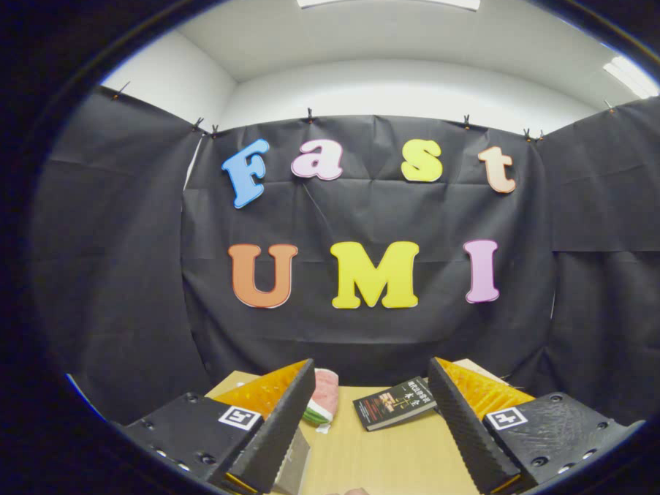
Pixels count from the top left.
(1) Compute the depth of the watermelon-slice toy at (x=323, y=398) in camera coordinates. (Unit: centimeters)
Solution: 57.6 cm
(2) What is the distance between the watermelon-slice toy at (x=323, y=398) and the dark book at (x=393, y=405), measured point to point? (Unit: centimeters)
Solution: 21.7 cm
(3) depth of the spot at (x=319, y=191)
(Unit: centimeters)
Solution: 103.7 cm
(4) Next: the dark book at (x=393, y=405) or the spot at (x=279, y=145), which is closer to the camera?
Solution: The dark book at (x=393, y=405)
(5) Would the spot at (x=454, y=270) be more than 200 cm from the camera in this shot? Yes or no?
Solution: No
(6) Distance of the spot at (x=334, y=235) from camera < 60 cm? Yes or no?
Solution: No
(7) Can you tell how far the spot at (x=355, y=148) is from the camera? (Unit: centimeters)
Solution: 105.7 cm
(8) How much distance separates the camera from the spot at (x=474, y=272)? (Unit: centimeters)
Solution: 84.5 cm
